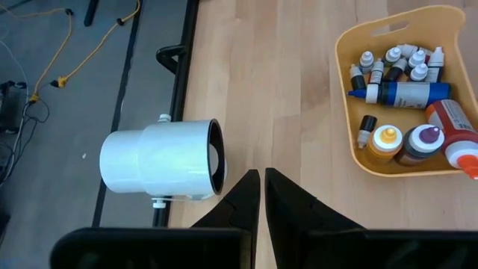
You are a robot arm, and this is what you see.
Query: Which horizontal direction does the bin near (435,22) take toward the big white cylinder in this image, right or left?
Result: Left.
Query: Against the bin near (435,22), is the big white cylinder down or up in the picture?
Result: Down.
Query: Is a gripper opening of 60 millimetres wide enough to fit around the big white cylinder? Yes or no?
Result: No.
